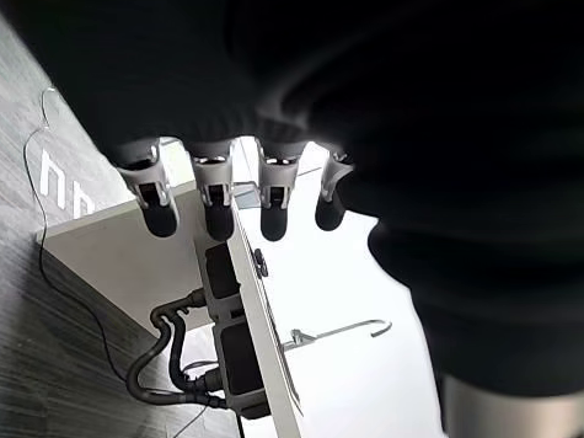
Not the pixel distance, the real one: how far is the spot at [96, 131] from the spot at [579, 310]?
Around 0.105m.
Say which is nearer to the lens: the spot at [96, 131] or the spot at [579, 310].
The spot at [579, 310].
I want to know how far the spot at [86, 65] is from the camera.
Around 0.075m.
